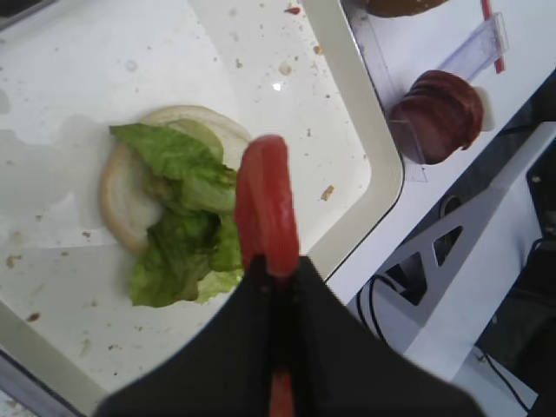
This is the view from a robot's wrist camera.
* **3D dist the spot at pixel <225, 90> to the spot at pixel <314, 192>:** 3.9 in
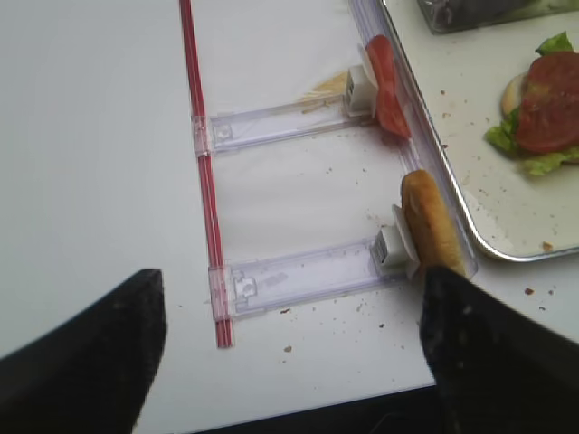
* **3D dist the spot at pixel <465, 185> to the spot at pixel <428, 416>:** 6.6 in
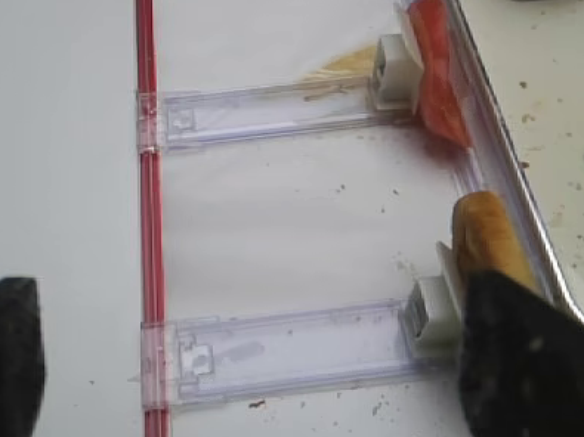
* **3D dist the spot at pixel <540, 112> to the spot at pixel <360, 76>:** 3.9 in
